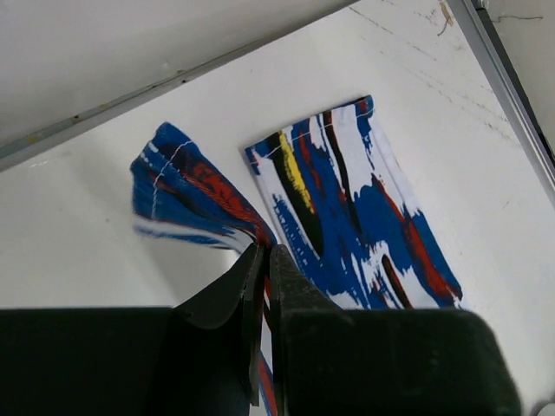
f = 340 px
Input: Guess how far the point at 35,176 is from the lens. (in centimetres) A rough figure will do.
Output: 27
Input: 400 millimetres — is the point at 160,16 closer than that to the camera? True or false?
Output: True
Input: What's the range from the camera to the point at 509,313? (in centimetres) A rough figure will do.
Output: 40
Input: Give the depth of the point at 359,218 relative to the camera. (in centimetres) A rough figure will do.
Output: 35
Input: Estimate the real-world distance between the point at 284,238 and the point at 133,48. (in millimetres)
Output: 218
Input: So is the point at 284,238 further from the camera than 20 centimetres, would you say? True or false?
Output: True
